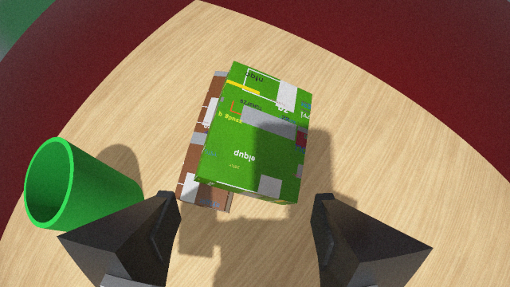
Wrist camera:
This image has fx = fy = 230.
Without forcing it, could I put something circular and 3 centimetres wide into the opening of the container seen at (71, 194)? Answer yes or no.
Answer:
Yes
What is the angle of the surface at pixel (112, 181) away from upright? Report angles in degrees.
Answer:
2
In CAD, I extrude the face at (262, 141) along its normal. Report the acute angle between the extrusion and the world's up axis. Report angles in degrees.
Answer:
26
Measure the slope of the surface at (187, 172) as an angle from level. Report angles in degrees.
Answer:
0
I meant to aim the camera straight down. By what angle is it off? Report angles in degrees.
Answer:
23
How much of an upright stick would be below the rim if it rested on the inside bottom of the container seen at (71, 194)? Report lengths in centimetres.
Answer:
8
